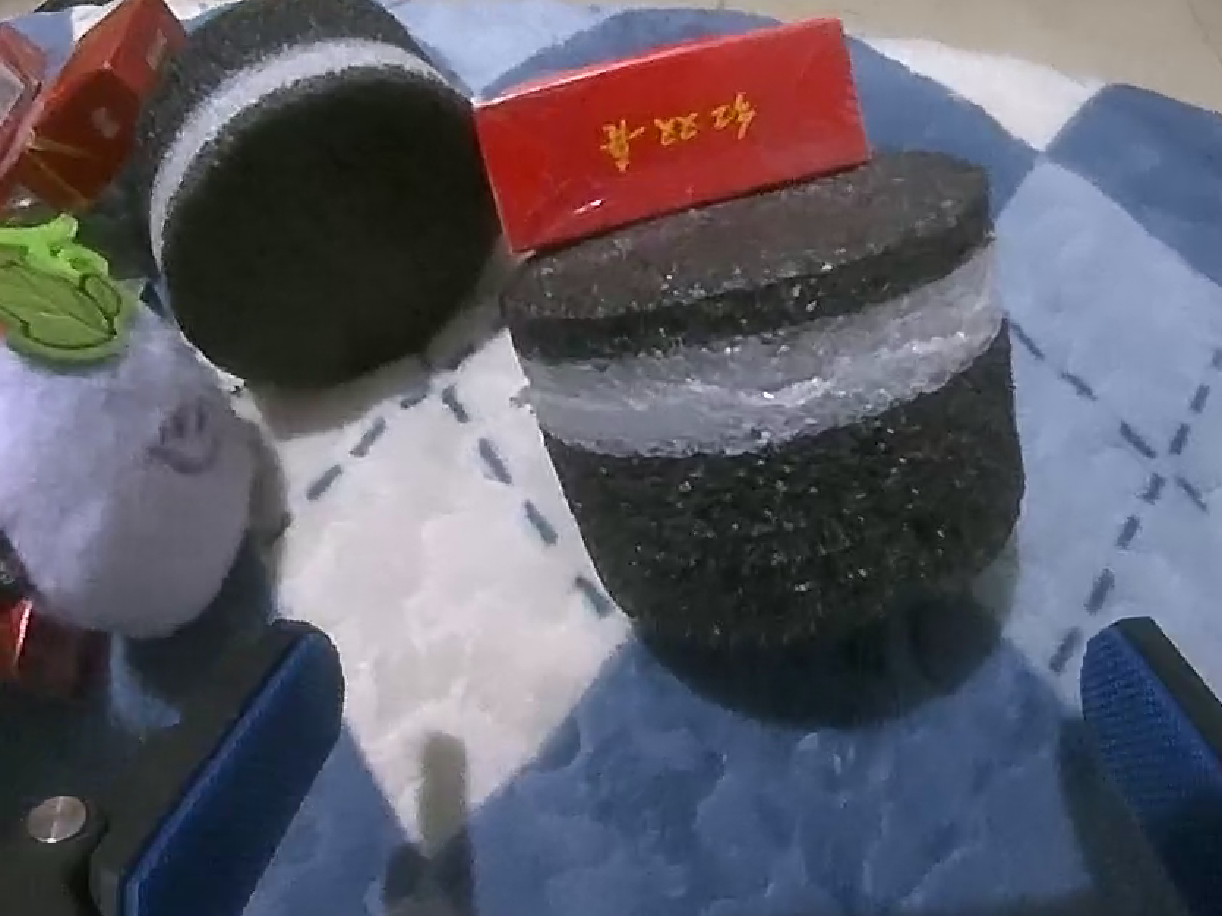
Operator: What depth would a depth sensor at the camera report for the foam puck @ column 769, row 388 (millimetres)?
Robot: 113
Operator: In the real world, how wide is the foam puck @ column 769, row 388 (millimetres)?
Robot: 67
